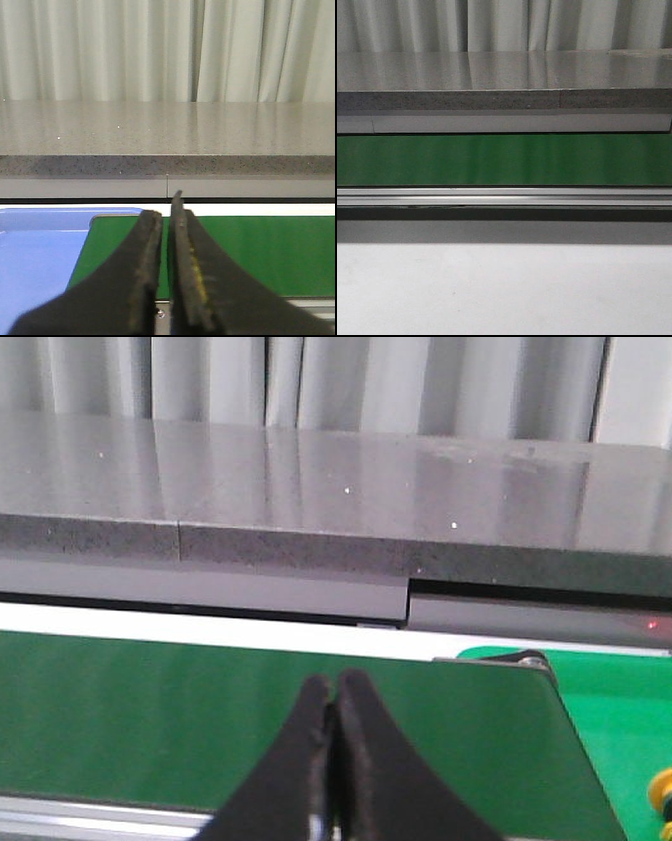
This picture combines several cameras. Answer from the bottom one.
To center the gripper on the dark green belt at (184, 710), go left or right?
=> Left.
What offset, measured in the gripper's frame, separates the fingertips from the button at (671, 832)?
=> 0.18 m right, 0.19 m down and 0.17 m forward.
